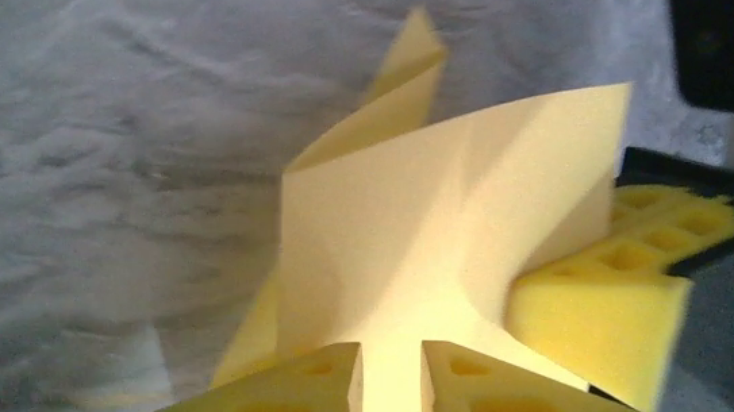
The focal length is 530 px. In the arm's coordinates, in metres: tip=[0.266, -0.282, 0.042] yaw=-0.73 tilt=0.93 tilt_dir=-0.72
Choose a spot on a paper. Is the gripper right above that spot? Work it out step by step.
Paper: at (412, 222)
Going straight down, the gripper lands at: (269, 303)
Offset right in the picture ≈ 0.019 m
Offset up in the picture ≈ 0.019 m
Picture right, in the arm's axes = (cos(yaw), sin(yaw)) = (cos(-0.73), sin(-0.73)) = (0.745, -0.667)
Picture up, in the arm's axes = (-sin(yaw), cos(yaw)) = (0.667, 0.745)
Move = offset right × picture right + offset up × picture up = 0.019 × (0.745, -0.667) + 0.019 × (0.667, 0.745) = (0.027, 0.001) m
Goal = tip + move = (0.266, -0.282) + (0.027, 0.001) = (0.293, -0.281) m
Length of the move = √(0.027² + 0.001²) = 0.027 m
Lined up (within 0.02 m)? 0.027 ≥ 0.02, so no
